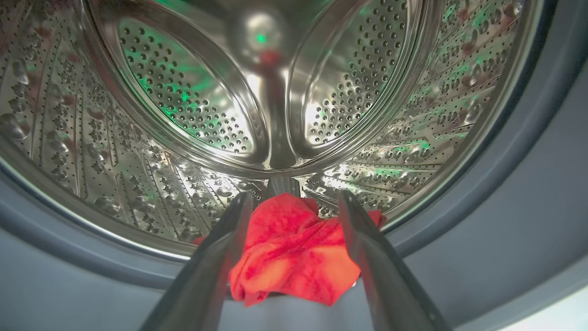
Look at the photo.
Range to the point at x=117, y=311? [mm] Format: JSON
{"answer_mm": 146}
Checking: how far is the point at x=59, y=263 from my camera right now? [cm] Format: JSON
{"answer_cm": 14.9}
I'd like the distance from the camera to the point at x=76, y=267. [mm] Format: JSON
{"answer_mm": 155}
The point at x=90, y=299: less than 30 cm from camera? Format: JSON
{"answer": true}
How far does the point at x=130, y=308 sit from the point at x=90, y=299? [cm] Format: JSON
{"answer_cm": 2.7}
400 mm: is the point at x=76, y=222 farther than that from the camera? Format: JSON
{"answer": false}
